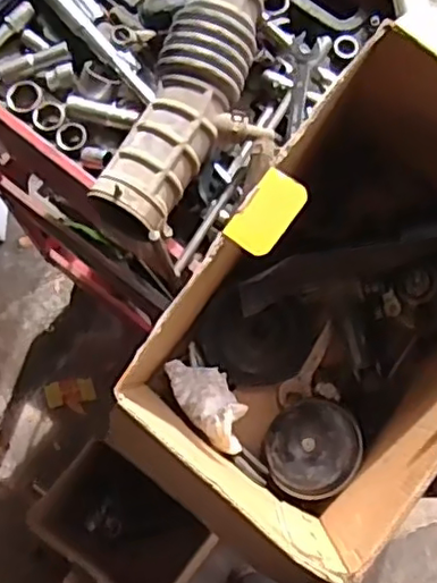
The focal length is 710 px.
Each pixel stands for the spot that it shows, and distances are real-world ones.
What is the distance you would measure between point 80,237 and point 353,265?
52.1 cm

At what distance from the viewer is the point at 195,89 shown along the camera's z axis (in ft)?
2.073

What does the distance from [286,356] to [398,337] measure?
0.096m

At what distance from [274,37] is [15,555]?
1054 millimetres

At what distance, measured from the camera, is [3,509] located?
4.364ft

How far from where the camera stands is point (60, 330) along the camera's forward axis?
1.451 meters

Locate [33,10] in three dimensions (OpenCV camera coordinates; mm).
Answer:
(-199, -302, 765)

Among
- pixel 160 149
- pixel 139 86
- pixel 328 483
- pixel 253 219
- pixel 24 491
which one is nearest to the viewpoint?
pixel 253 219

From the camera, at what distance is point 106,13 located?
764 mm

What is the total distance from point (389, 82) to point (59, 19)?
410 millimetres

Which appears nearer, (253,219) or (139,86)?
(253,219)

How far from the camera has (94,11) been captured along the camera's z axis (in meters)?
0.763

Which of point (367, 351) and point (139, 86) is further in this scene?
point (139, 86)

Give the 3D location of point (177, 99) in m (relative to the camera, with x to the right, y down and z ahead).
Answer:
(-0.036, -0.171, 0.633)

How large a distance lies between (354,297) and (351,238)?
0.079m

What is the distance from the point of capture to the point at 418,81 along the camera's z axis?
0.478 meters

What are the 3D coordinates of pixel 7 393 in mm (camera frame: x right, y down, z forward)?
(-429, 207, 1423)

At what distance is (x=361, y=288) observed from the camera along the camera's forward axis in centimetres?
57.5

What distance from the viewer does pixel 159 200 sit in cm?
61.0

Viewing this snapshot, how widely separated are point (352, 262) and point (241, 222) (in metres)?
0.158

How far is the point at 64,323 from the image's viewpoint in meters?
1.455

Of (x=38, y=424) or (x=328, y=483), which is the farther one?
(x=38, y=424)

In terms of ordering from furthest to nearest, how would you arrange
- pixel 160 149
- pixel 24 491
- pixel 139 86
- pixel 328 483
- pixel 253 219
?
1. pixel 24 491
2. pixel 139 86
3. pixel 160 149
4. pixel 328 483
5. pixel 253 219
